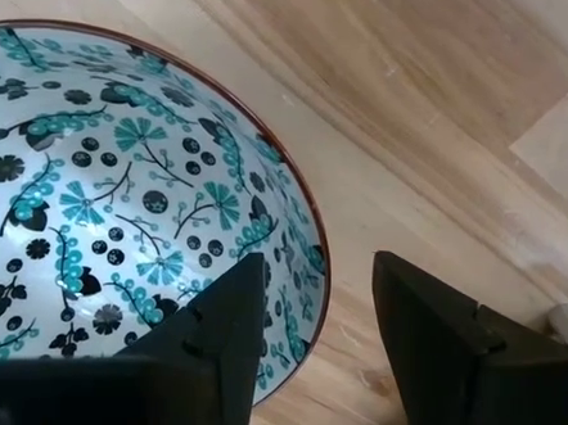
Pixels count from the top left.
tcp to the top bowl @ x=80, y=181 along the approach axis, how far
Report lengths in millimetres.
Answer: Around 39 millimetres forward.
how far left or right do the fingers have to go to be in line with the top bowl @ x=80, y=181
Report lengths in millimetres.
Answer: Around 80 millimetres to the left.
